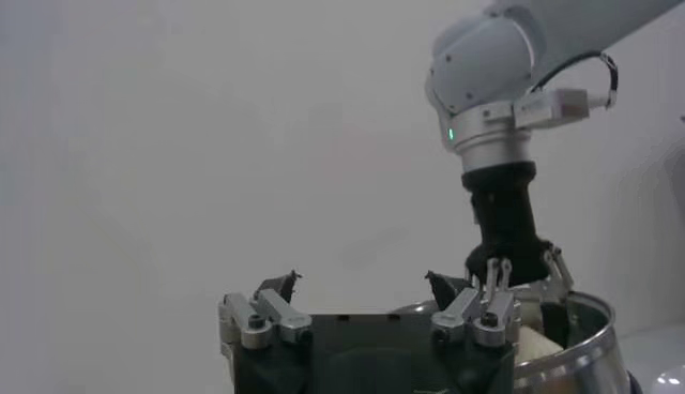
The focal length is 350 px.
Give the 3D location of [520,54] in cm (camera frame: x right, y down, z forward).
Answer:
(15.8, -13.2, 31.1)

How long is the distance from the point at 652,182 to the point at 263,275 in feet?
3.266

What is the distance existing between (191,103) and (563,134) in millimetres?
844

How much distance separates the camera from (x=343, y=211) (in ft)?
2.286

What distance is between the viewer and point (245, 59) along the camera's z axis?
0.660 m

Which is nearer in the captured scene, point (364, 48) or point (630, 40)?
point (364, 48)

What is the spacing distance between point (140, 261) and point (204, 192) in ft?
0.535

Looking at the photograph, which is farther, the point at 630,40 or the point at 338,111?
the point at 630,40

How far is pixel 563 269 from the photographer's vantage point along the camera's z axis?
0.326 m

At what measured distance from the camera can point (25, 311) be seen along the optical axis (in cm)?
58.0

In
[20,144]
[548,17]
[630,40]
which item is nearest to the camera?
[548,17]

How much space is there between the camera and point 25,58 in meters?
0.581

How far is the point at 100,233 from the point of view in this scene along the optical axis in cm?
60.5

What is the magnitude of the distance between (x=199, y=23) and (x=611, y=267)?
103.8 cm

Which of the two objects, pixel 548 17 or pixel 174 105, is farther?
pixel 174 105

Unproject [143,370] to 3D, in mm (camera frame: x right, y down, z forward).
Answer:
(-346, 293, 610)

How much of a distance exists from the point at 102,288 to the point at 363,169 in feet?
1.687

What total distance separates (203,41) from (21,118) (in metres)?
0.324

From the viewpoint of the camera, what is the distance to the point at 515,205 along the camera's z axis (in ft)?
1.062

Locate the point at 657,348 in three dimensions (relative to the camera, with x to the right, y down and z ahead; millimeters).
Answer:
(638, 294, 710)

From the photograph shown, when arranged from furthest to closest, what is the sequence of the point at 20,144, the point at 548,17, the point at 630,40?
the point at 630,40
the point at 20,144
the point at 548,17

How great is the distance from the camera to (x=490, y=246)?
1.058 feet

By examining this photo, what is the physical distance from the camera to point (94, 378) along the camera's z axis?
59.5 centimetres
